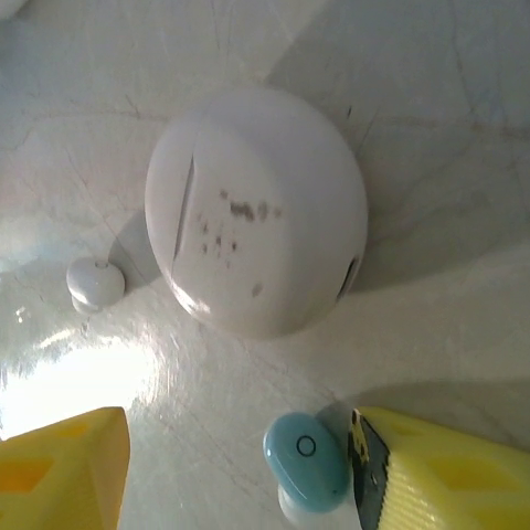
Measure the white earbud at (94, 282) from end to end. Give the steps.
Physical span ~ 1.9 cm
Edges: (68, 291), (122, 274)
Span in pixels = sqrt((122 - 68)**2 + (291 - 274)**2) = 57 px
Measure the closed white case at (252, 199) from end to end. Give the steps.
Physical span ~ 4.4 cm
Edges: (226, 94), (286, 332)
Span in pixels = sqrt((286 - 226)**2 + (332 - 94)**2) = 245 px
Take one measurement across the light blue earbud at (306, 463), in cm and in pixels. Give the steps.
Physical span ~ 1.5 cm
Edges: (276, 478), (339, 448)
Span in pixels = sqrt((339 - 276)**2 + (478 - 448)**2) = 70 px
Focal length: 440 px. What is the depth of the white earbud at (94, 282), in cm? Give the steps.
Distance from the camera = focal length * physical span / span in pixels = 440 * 1.9 / 57 = 14.7 cm
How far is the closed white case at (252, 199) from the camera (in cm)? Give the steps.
Distance from the camera = focal length * physical span / span in pixels = 440 * 4.4 / 245 = 7.9 cm
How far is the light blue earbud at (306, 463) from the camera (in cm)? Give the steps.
Distance from the camera = focal length * physical span / span in pixels = 440 * 1.5 / 70 = 9.4 cm
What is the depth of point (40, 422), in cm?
24.2
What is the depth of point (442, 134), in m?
0.069
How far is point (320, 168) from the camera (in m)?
0.069
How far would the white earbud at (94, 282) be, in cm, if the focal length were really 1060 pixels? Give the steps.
Distance from the camera = focal length * physical span / span in pixels = 1060 * 1.9 / 57 = 35.3 cm
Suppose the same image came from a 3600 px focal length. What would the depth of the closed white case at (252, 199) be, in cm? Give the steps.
Distance from the camera = focal length * physical span / span in pixels = 3600 * 4.4 / 245 = 64.7 cm
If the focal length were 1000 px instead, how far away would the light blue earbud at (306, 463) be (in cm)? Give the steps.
Distance from the camera = focal length * physical span / span in pixels = 1000 * 1.5 / 70 = 21.4 cm
